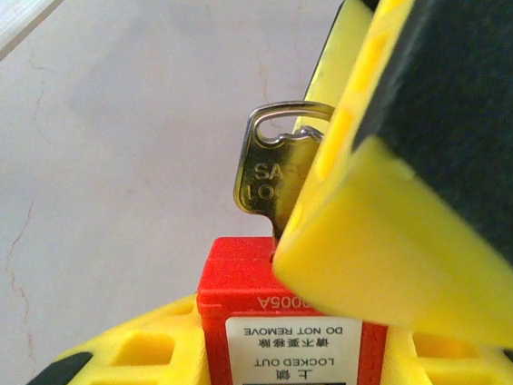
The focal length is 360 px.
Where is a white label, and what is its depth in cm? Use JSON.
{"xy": [305, 353], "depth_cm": 7.1}
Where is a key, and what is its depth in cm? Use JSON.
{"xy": [275, 164], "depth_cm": 7.6}
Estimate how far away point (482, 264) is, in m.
0.038
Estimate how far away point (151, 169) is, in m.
0.339
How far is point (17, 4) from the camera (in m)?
0.511
